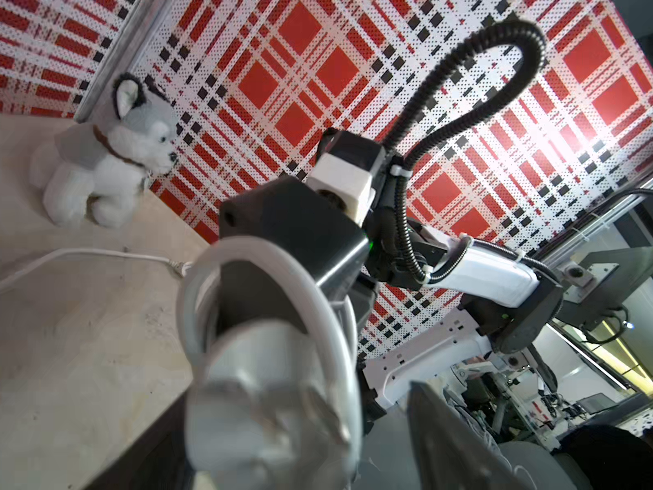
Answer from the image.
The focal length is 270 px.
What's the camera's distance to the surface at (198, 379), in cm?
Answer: 6.4 cm
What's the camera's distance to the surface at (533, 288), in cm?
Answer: 41.0 cm
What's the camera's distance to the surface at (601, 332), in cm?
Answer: 59.4 cm
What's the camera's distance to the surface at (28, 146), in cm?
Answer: 42.7 cm
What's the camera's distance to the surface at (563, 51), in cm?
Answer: 60.6 cm
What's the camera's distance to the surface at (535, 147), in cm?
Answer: 66.4 cm
